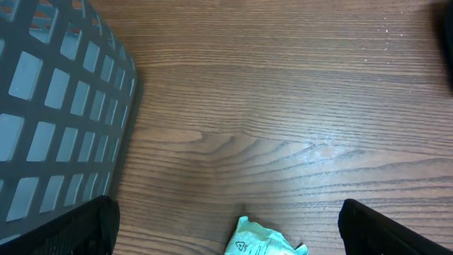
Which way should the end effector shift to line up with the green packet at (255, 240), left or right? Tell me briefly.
Easy: right.
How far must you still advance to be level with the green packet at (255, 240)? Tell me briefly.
Approx. 8.6 centimetres.
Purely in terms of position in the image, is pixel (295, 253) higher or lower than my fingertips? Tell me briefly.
In the image, pixel (295, 253) appears lower than the fingertips.
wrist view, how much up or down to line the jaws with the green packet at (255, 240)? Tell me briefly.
About 12.9 centimetres down.
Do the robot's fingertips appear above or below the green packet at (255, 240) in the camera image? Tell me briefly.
The robot's fingertips appear above the green packet at (255, 240) in the camera image.
